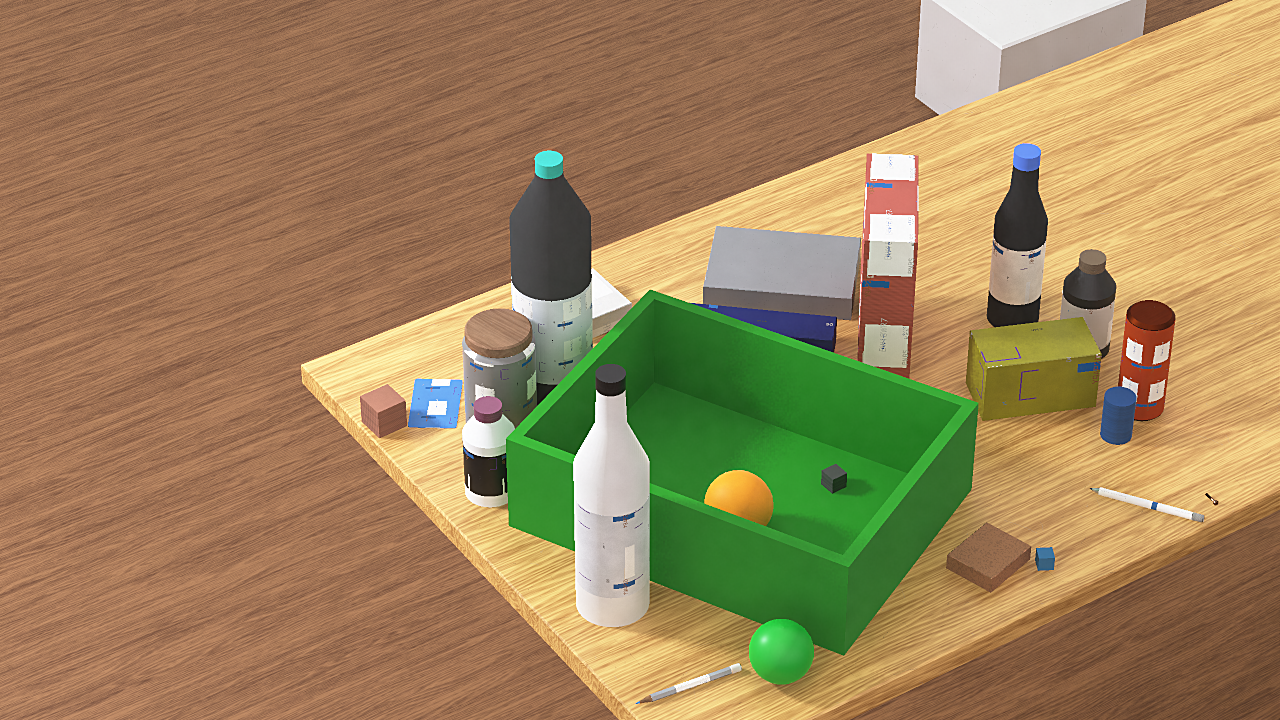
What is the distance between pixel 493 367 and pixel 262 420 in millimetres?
1326

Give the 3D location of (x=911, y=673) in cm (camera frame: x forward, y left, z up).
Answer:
(321.2, -27.4, -31.6)

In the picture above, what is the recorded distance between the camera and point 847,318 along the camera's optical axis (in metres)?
3.665

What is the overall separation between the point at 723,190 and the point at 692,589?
192.3cm

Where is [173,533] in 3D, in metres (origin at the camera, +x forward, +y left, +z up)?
(4.481, 0.656, -0.244)

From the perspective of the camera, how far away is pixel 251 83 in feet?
17.690

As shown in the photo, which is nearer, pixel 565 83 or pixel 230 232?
pixel 230 232

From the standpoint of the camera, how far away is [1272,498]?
3426 mm

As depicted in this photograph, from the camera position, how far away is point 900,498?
10.611 feet

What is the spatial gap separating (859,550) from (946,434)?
208 millimetres

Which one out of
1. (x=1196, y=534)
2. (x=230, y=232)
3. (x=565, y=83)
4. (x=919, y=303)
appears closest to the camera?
(x=1196, y=534)

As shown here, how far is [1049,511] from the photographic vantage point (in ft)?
11.160

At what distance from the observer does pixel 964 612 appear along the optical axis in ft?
10.750

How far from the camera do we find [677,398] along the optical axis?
3550mm

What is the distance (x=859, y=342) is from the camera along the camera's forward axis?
11.571ft

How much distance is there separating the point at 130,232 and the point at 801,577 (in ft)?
7.012

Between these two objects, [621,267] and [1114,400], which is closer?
[1114,400]
